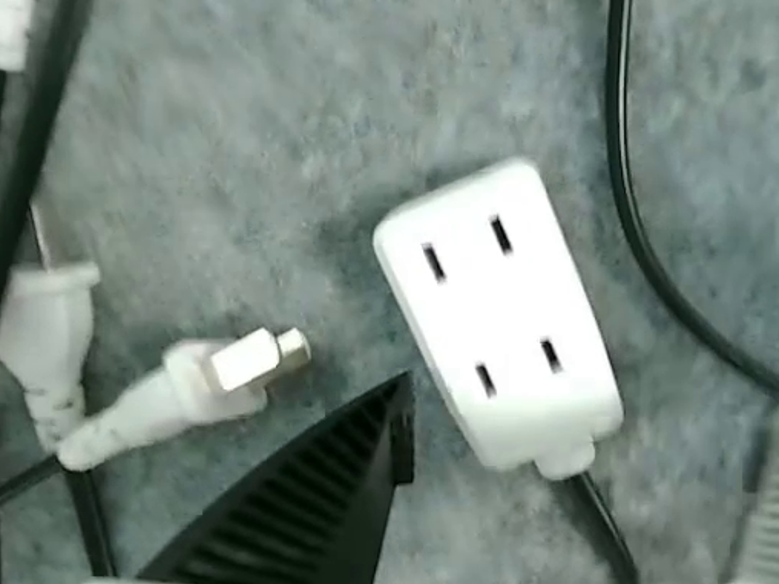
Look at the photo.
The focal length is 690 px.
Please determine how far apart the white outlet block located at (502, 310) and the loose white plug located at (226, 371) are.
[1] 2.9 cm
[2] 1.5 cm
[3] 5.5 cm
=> 3
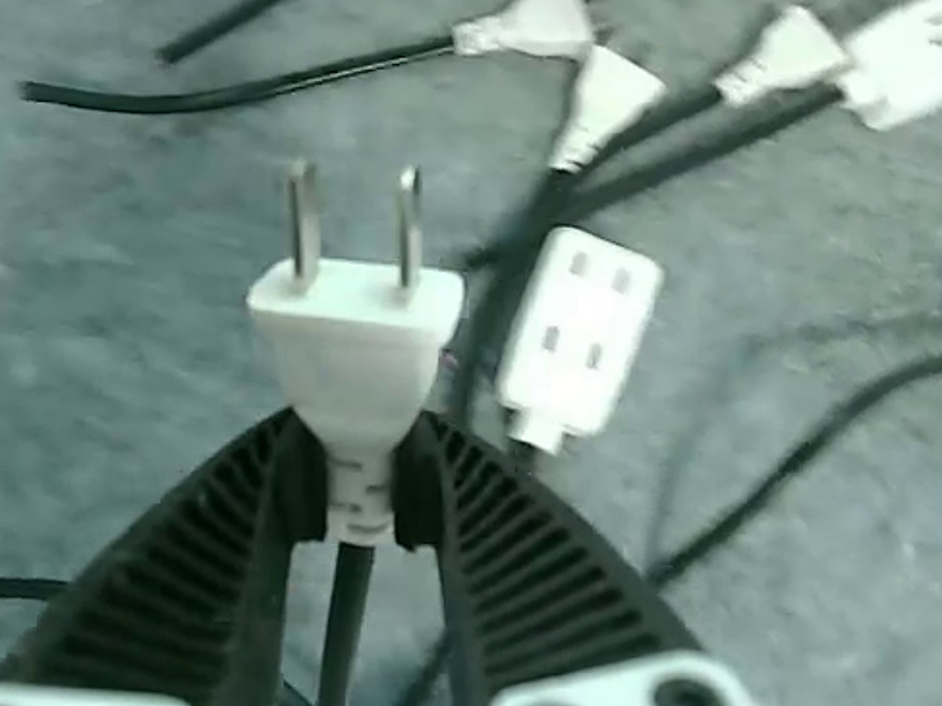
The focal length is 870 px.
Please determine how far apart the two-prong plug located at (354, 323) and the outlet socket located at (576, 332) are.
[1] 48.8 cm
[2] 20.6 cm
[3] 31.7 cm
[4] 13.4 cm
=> 4
